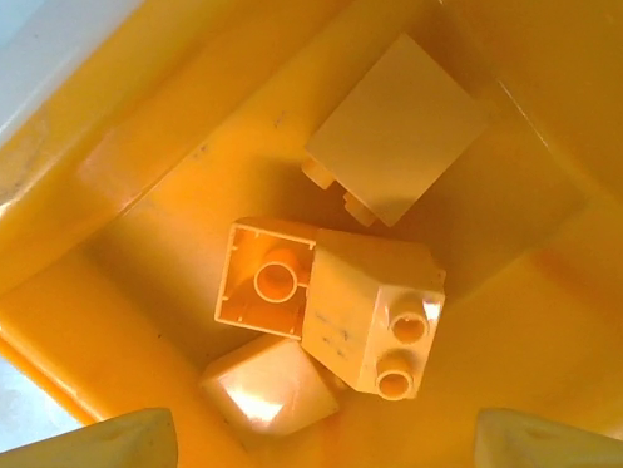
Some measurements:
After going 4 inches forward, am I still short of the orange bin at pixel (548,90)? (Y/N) N
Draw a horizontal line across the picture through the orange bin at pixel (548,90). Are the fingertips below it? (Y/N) Y
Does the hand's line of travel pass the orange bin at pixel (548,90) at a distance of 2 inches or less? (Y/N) N
